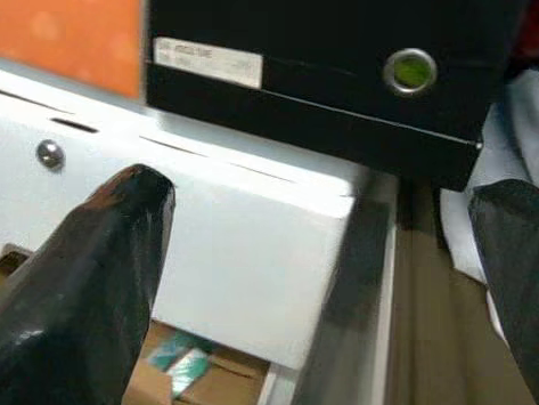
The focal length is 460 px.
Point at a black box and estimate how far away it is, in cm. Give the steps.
Pixel: (311, 5)
Edge pixels: (150, 12), (502, 75)
Span in the image = sqrt((502 - 150)**2 + (75 - 12)**2) = 358 px
Actual span ~ 18.5 cm
Distance = focal length * actual span / span in the image = 460 * 18.5 / 358 = 23.8 cm
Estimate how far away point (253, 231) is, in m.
0.29
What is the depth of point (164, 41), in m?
0.26
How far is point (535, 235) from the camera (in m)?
0.08
